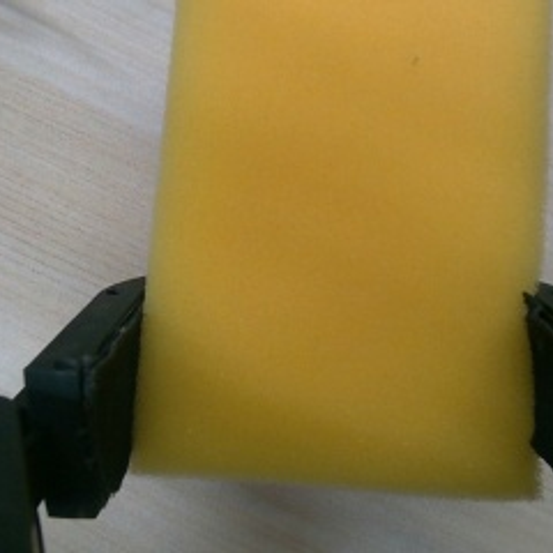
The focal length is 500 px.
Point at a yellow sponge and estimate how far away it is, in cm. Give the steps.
Location: (344, 256)
Opposite edges: (152, 238), (539, 249)
Apparent span = √((539 - 152)² + (249 - 238)²) = 387 px
Actual span ≈ 6.8 cm
Depth = focal length × actual span / apparent span = 500 × 6.8 / 387 = 8.8 cm
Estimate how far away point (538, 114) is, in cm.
9.1
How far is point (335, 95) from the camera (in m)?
0.089
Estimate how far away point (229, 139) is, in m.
0.088
